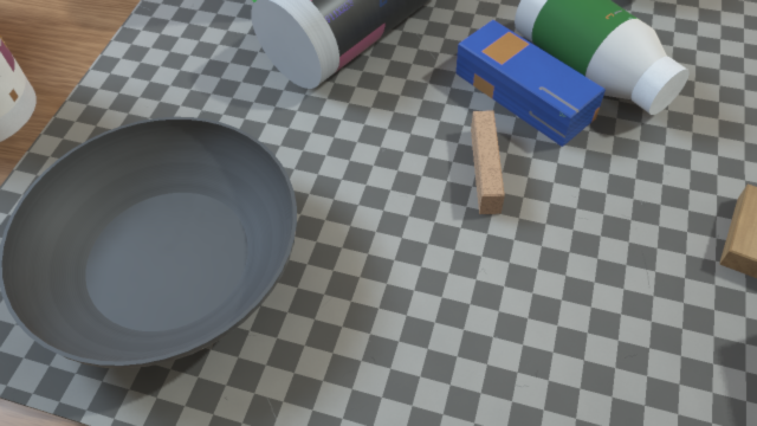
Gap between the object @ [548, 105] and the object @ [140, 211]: 13.5cm
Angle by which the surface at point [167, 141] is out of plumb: 37°
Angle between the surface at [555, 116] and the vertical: 1°
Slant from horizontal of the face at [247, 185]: 37°
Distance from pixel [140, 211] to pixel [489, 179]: 18.5cm
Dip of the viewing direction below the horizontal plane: 55°
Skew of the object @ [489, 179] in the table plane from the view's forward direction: 3°
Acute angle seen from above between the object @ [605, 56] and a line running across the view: 53°
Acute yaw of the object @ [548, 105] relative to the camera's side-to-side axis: 47°
